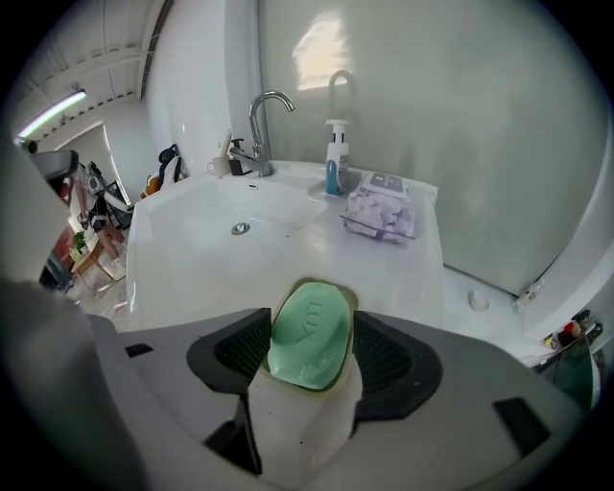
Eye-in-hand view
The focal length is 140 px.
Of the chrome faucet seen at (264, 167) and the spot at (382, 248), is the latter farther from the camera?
No
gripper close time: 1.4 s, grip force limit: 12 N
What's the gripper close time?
1.4 s
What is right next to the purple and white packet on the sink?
a pump bottle with blue liquid
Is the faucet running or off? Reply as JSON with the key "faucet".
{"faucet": "off"}
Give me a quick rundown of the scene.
A gripper is at a white bathroom sink with a green bar of soap between its jaws. A chrome faucet, pump bottles and a purple and white packet sit around the sink. A cluttered area with a wooden stool is visible off to the left.
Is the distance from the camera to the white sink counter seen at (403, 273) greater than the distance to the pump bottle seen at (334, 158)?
No
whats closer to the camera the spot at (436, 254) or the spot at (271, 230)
spot at (436, 254)
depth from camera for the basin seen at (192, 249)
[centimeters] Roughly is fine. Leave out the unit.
41
